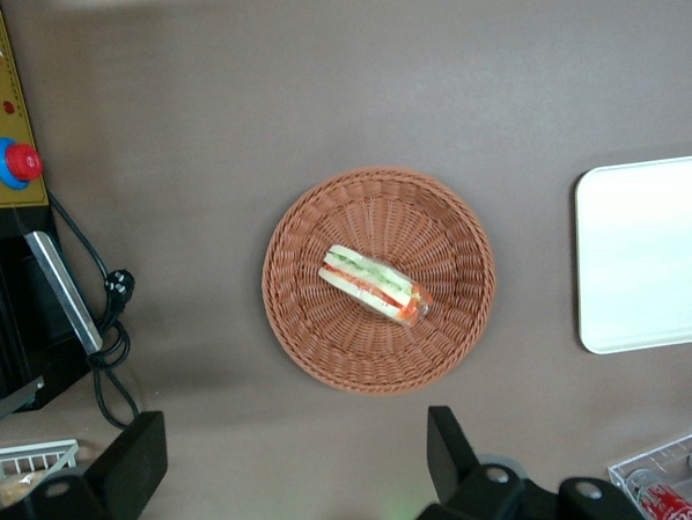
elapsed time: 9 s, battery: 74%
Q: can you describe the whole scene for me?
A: it's a top-down view of a plain greyish surface with a round wicker basket in the middle holding a sandwich. a white tray is on the right, and a black and yellow device with a red button and a black cable is on the left. dark gripper parts show along the bottom, with a white basket in the left corner and a clear container holding a red can or bottle in the right.
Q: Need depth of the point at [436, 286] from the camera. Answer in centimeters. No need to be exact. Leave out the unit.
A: 61
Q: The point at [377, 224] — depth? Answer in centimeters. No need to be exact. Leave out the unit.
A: 60
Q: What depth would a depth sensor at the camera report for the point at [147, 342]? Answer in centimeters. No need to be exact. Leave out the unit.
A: 63
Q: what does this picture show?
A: a wrapped sandwich sits in a round woven basket on a grey surface, with a white tray, some containers and a machine with a red button around the edges.
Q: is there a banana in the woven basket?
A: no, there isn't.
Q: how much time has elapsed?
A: 9 s
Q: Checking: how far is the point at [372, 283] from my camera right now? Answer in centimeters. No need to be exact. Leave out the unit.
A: 52
